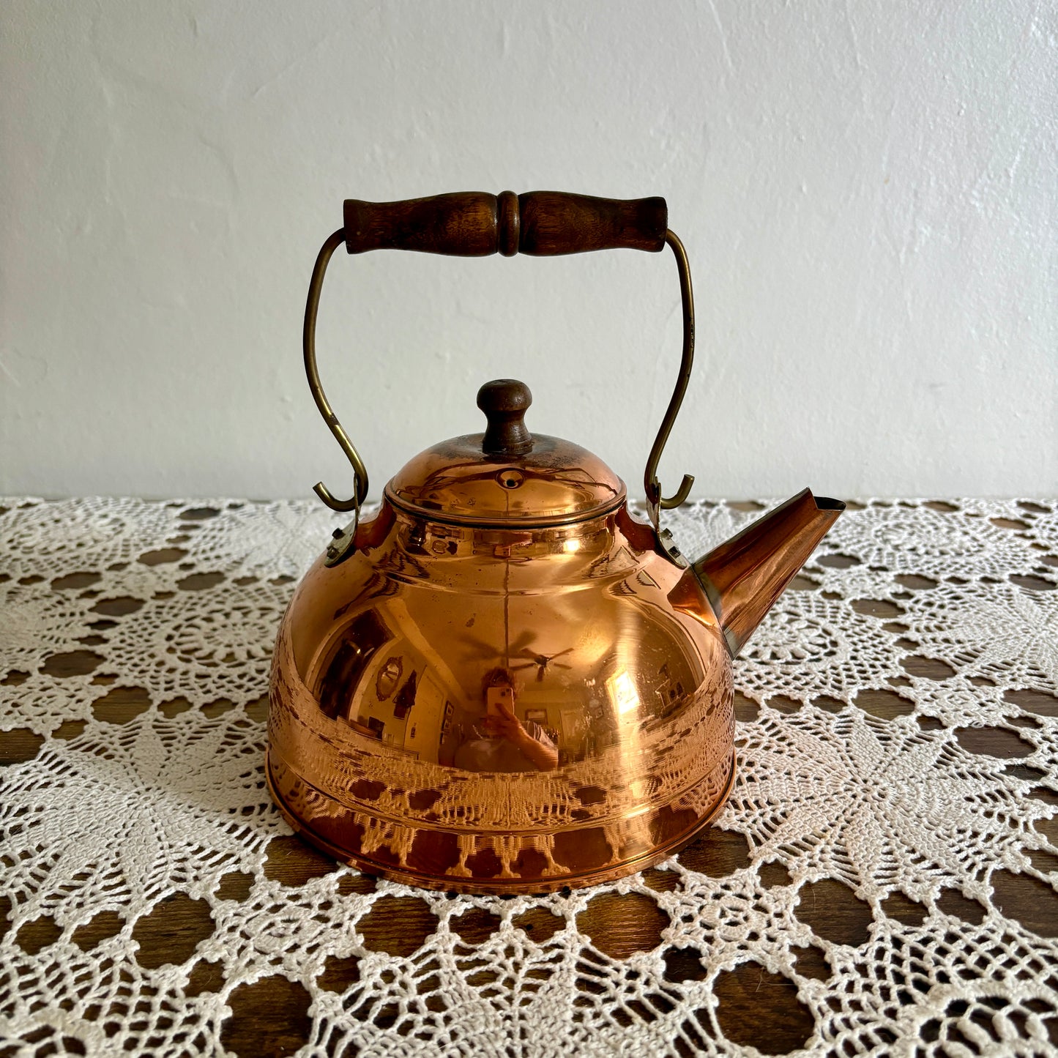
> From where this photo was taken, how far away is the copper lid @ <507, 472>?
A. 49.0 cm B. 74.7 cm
A
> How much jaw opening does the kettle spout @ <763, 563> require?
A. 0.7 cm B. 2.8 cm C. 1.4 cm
B
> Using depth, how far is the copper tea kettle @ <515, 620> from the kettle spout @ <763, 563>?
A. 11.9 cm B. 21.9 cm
A
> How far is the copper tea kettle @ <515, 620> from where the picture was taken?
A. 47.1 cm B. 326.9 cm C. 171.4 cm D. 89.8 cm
A
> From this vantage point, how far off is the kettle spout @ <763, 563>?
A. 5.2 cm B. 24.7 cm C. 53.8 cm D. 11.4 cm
C
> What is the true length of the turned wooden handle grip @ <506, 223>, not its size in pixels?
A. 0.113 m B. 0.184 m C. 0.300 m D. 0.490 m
A
